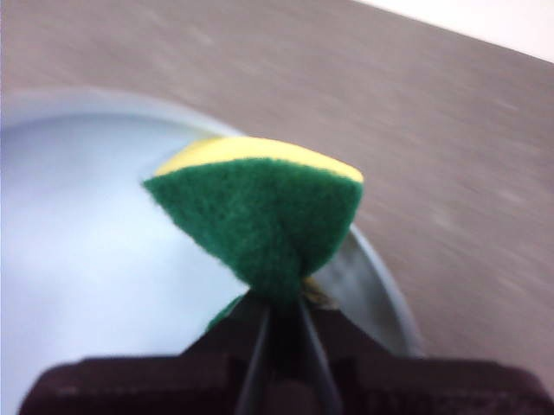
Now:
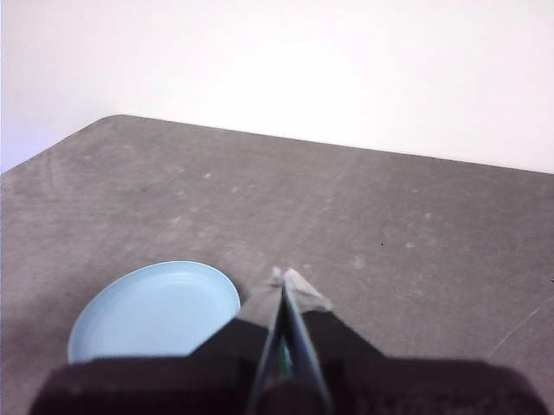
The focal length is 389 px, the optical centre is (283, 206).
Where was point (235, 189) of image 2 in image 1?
[247, 69]
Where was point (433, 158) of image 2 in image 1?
[527, 58]
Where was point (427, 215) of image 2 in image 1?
[528, 150]
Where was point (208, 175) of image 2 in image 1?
[203, 38]
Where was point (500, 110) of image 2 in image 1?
out of view
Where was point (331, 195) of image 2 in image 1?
[392, 99]
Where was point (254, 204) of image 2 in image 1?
[279, 99]
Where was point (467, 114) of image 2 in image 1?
out of view
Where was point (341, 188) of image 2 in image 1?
[405, 88]
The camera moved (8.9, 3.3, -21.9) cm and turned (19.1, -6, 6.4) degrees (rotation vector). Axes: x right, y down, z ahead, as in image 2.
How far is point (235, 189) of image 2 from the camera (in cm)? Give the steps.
Same point in image 1: (247, 69)
Lens distortion: small
Without the rotation = (247, 69) rotated by (-19.1, 6, -6.4) degrees = (282, 206)
Disparity in x = 282 - 235 = 47 px
Pixels from centre = 282 - 283 = -1 px
Depth = (focal length * move right - pixels from centre * move ahead) / disparity = (389 * 8.9 - (-1) * (-21.9)) / 47 = (3462.1 - 21.9) / 47 = 3440.2 / 47 = 73.2 cm
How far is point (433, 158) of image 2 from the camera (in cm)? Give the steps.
Same point in image 1: (527, 58)
Lens distortion: small
Without the rotation = (527, 58) rotated by (-19.1, 6, -6.4) degrees = (554, 161)
Disparity in x = 554 - 433 = 121 px
Pixels from centre = 554 - 283 = 271 px
Depth = (focal length * move right - pixels from centre * move ahead) / disparity = (389 * 8.9 - 271 * (-21.9)) / 121 = (3462.1 - (-5934.9)) / 121 = 9397 / 121 = 77.7 cm
